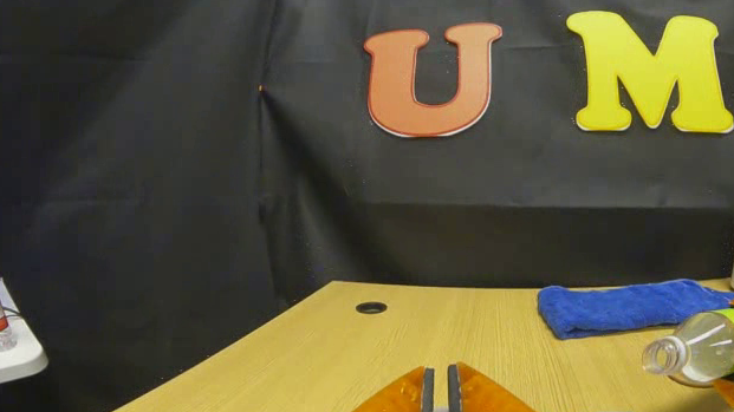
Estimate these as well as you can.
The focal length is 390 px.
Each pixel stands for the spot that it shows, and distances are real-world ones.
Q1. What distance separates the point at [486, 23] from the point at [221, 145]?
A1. about 27.2 in

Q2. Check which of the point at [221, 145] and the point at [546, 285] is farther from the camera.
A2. the point at [221, 145]

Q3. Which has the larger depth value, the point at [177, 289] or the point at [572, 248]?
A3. the point at [177, 289]

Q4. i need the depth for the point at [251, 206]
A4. about 36.1 in

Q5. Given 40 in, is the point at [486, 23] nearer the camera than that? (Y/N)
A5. Y

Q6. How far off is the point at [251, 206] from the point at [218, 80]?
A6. about 14.3 in

